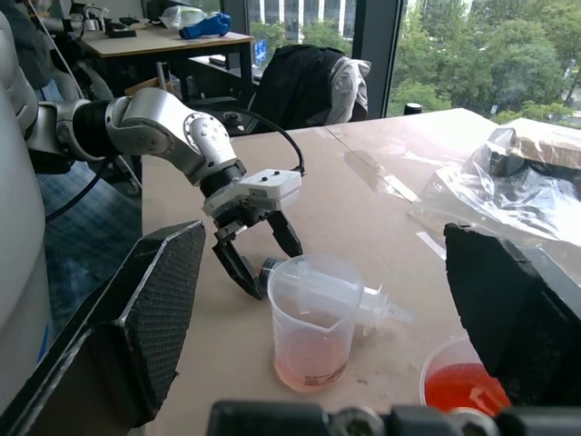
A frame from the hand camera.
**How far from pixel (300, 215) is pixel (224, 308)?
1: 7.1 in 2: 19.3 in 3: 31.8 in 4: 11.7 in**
1

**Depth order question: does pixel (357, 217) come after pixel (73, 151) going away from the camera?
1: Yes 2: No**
1

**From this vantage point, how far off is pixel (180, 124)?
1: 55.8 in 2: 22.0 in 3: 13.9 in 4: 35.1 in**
3

